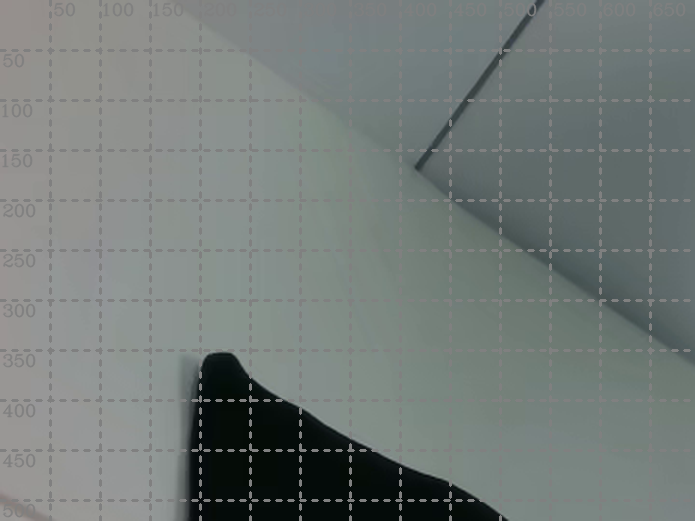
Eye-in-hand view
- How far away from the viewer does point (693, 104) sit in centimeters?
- 83.7 cm.
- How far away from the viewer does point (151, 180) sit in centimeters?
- 52.1 cm.
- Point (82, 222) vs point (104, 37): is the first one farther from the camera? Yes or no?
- No.
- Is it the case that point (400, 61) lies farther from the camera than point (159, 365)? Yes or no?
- Yes.
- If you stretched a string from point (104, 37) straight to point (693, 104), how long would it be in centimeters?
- 41.9 cm.
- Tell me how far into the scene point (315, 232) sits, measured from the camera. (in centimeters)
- 60.0 cm.
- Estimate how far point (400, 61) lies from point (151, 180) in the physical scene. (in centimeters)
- 33.3 cm.
